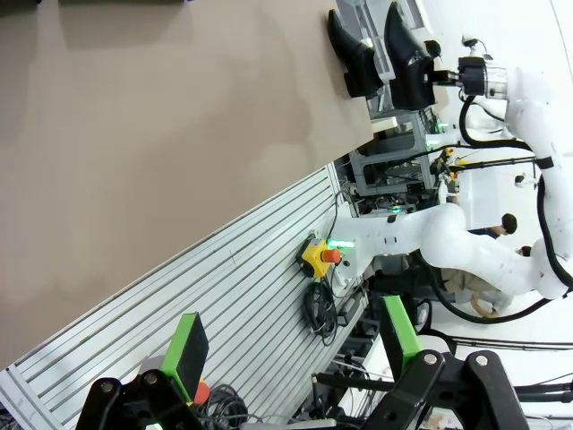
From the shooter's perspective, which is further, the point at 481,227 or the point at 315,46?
the point at 481,227

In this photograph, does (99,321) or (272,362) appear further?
(272,362)

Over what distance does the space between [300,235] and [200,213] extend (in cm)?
45.9

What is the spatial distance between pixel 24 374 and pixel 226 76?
56.7 centimetres

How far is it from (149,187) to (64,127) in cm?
13.2

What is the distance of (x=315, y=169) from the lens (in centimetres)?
70.3

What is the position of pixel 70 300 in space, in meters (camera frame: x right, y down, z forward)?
(-0.235, 0.087, 0.290)

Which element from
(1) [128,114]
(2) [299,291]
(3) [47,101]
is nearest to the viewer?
(3) [47,101]

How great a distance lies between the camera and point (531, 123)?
0.53m

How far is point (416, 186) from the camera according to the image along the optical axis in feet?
8.37

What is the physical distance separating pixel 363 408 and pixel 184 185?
911 millimetres

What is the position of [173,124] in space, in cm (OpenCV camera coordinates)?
(-15.6, -13.1, 41.5)

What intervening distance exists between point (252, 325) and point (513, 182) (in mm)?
3055

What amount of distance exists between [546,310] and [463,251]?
275.4cm

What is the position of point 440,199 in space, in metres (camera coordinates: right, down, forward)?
(1.216, -0.165, 2.394)

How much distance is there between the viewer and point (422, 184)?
2503 millimetres

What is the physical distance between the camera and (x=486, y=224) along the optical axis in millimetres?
2279

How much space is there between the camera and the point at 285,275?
819 mm

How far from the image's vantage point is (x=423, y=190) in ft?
8.31

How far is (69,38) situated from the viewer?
0.28 metres

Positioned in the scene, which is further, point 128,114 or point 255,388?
point 255,388

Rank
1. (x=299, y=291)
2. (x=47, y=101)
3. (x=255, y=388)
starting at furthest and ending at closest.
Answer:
(x=299, y=291) > (x=255, y=388) > (x=47, y=101)

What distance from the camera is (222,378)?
62.9 cm
